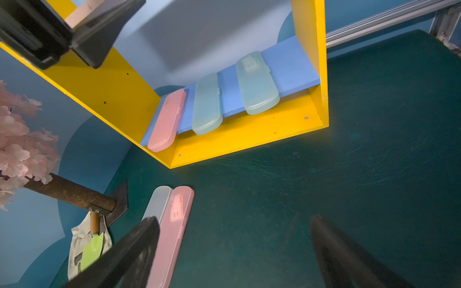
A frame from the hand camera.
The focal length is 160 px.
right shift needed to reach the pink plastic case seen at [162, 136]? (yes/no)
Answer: No
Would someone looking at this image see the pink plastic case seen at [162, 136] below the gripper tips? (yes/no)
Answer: No.
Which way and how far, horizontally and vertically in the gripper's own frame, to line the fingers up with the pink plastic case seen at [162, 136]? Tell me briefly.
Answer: Go 7 inches left and 4 inches down.
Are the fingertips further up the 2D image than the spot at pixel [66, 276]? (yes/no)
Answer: Yes.
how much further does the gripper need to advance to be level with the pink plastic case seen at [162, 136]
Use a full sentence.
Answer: Measured along the approach axis, the fingertips are short of the pink plastic case seen at [162, 136] by 12 inches.
